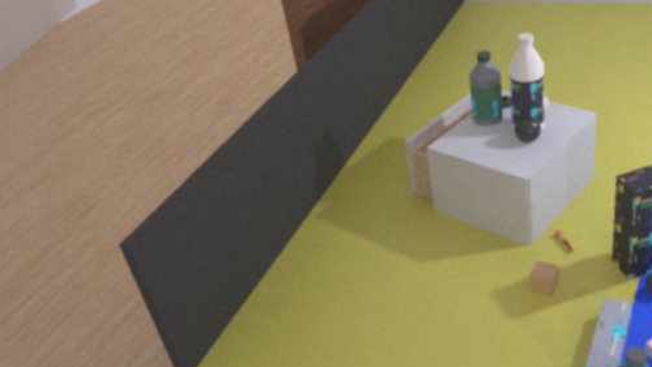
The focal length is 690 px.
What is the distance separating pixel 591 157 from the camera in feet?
4.955

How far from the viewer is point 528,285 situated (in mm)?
1314

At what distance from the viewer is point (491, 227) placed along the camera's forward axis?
1.460 m

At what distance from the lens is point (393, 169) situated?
174.2 centimetres

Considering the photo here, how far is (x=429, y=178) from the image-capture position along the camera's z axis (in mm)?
1557

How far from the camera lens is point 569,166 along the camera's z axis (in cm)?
143.5

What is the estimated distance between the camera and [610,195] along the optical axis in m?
1.489

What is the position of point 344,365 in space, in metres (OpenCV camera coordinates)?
(0.035, 0.323, 1.249)

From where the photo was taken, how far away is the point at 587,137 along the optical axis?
1464 mm

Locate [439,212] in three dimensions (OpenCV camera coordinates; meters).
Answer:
(0.260, 0.066, 1.560)
